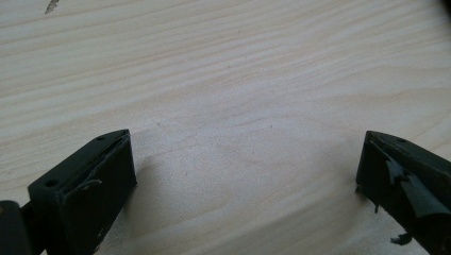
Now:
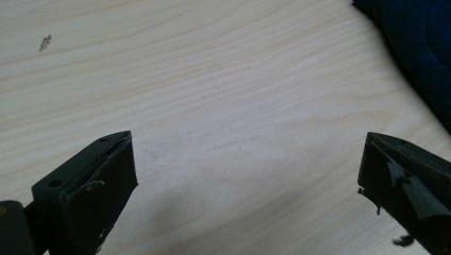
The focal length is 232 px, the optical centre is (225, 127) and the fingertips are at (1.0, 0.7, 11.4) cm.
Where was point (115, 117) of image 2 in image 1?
[124, 85]
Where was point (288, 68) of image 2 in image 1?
[329, 37]
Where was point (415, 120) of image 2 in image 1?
out of view
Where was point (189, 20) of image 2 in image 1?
out of view
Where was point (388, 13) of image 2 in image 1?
out of view
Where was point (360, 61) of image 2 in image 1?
[417, 30]
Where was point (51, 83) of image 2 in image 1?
[56, 47]
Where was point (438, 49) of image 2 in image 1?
out of view
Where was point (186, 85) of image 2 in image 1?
[208, 53]
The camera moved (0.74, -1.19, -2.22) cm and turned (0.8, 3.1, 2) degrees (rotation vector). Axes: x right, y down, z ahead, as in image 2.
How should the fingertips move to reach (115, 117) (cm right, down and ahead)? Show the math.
Same point in image 1: (124, 85)
Lens distortion: small
With the camera's turn undone = (124, 85) rotated by (-0.8, -3.1, -2) degrees = (108, 91)
Disparity in y = 91 - 117 = -26 px
Pixels from centre = 91 - 127 = -36 px
Depth = (focal length · move down - pixels from centre · move ahead) / disparity = (232 · (-1.19) - (-36) · (-2.22)) / (-26) = (-276.08 - 79.92) / (-26) = -356 / (-26) = 13.7 cm
Right of the camera = (x - centre x) · depth / focal length = (115 - 225) · 13.7 / 232 = -6.5 cm
Down from the camera = (y - centre y) · depth / focal length = (117 - 127) · 13.7 / 232 = -0.6 cm
From the fingertips = (right, down, depth) - fingertips = (-6.5, -0.6, 13.7) - (1.0, 0.7, 11.4) = (-7.5, -1.3, 2.3) cm
Between the fingers? no
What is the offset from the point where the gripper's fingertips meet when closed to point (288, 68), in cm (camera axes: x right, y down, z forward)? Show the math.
Same point in image 1: (329, 37)
Lens distortion: small
With the camera's turn undone = (329, 37) rotated by (-0.8, -3.1, -2) degrees = (311, 39)
Disparity in y = 39 - 68 = -29 px
Pixels from centre = 39 - 127 = -88 px
Depth = (focal length · move down - pixels from centre · move ahead) / disparity = (232 · (-1.19) - (-88) · (-2.22)) / (-29) = (-276.08 - 195.36) / (-29) = -471.44 / (-29) = 16.3 cm
Right of the camera = (x - centre x) · depth / focal length = (288 - 225) · 16.3 / 232 = 4.4 cm
Down from the camera = (y - centre y) · depth / focal length = (68 - 127) · 16.3 / 232 = -4.1 cm
From the fingertips = (right, down, depth) - fingertips = (4.4, -4.1, 16.3) - (1.0, 0.7, 11.4) = (3.4, -4.8, 4.9) cm
Between the fingers? no
